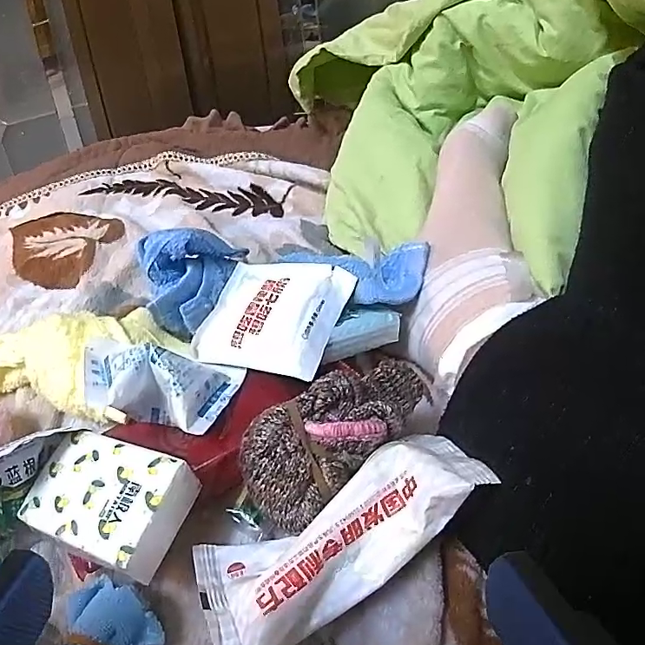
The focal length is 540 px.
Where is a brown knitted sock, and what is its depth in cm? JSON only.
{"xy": [322, 447], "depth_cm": 21.9}
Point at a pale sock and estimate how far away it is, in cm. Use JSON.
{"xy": [461, 291], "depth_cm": 28.4}
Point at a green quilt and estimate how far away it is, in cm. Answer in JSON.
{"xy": [600, 4], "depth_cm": 25.0}
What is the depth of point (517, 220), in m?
0.29
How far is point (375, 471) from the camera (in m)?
0.21
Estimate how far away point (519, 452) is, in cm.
18.7
